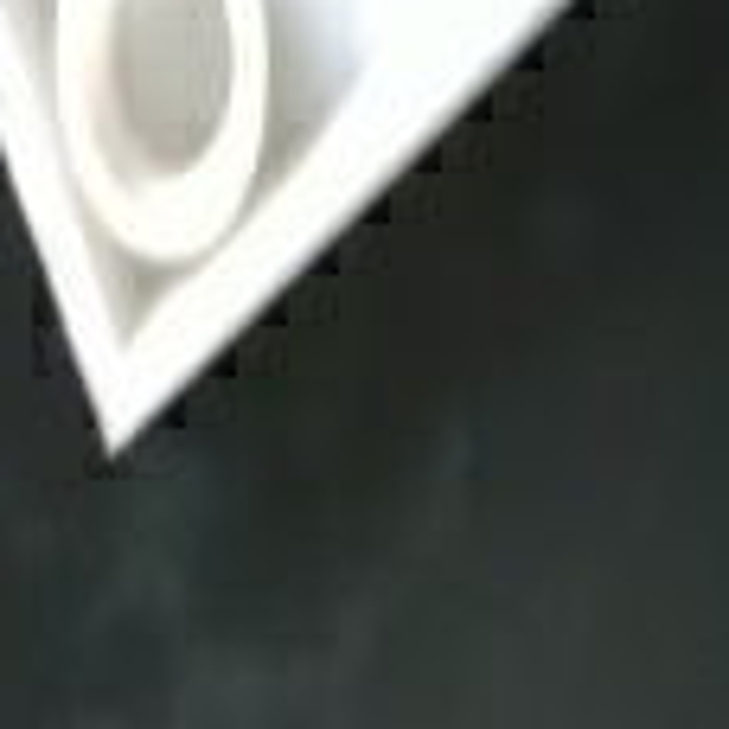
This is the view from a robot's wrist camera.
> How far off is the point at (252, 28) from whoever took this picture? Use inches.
6.3 inches
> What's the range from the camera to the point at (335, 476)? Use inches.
7.8 inches
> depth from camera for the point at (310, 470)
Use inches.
7.8 inches
